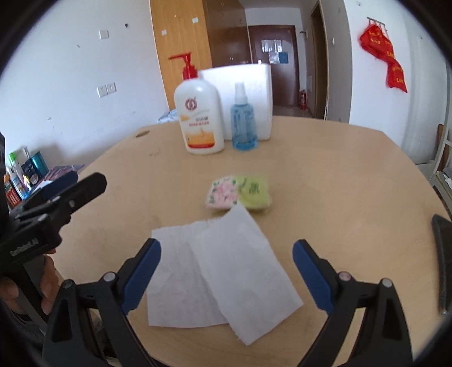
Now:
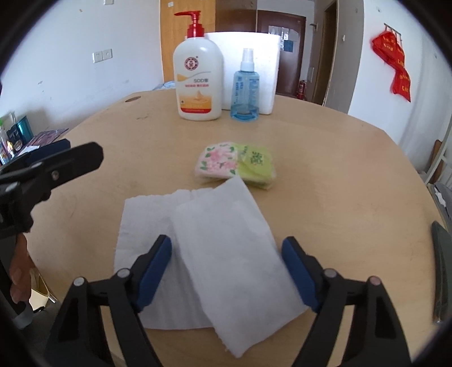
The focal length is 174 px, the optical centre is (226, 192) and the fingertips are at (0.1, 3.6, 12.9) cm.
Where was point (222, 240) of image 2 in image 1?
[229, 258]
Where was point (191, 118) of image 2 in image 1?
[198, 153]
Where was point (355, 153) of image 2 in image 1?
[350, 165]
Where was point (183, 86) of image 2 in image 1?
[187, 125]
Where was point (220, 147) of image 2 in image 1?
[224, 181]
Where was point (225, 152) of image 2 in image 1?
[228, 185]
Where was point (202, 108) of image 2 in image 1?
[207, 143]
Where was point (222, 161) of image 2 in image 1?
[226, 194]
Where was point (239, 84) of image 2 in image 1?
[237, 116]
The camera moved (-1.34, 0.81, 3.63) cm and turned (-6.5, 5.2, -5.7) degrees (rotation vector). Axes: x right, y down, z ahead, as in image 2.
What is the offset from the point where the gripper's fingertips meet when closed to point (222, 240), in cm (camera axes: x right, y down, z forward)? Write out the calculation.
Match in image 1: (229, 258)
Lens distortion: small
Without the rotation = (229, 258) rotated by (6.5, -5.2, 5.7) degrees = (208, 236)
Disparity in x = 208 - 222 = -14 px
Pixels from centre = 208 - 226 = -18 px
Depth = (focal length * move right - pixels from centre * move ahead) / disparity = (174 * (-1.34) - (-18) * 3.63) / (-14) = (-233.16 - (-65.34)) / (-14) = -167.82 / (-14) = 12.0 cm
Right of the camera = (x - centre x) * depth / focal length = (222 - 226) * 12.0 / 174 = -0.3 cm
Down from the camera = (y - centre y) * depth / focal length = (240 - 192) * 12.0 / 174 = 3.3 cm
Offset = (right, down, depth) - fingertips = (-0.3, 3.3, 12.0) - (0.1, 3.6, 12.9) = (-0.4, -0.3, -0.9) cm
Between the fingers? yes
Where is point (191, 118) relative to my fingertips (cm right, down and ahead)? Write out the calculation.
Match in image 1: (198, 153)
Lens distortion: small
Without the rotation = (198, 153) rotated by (6.5, -5.2, 5.7) degrees = (186, 127)
Disparity in y = 127 - 118 = 9 px, too small to triangulate
Estimated depth ≈ 27.7 cm
Right of the camera ≈ -6.1 cm
Down from the camera ≈ -12.7 cm
Offset = (right, down, depth) - fingertips = (-6.1, -12.7, 27.7) - (0.1, 3.6, 12.9) = (-6.2, -16.3, 14.8) cm
Between the fingers? no
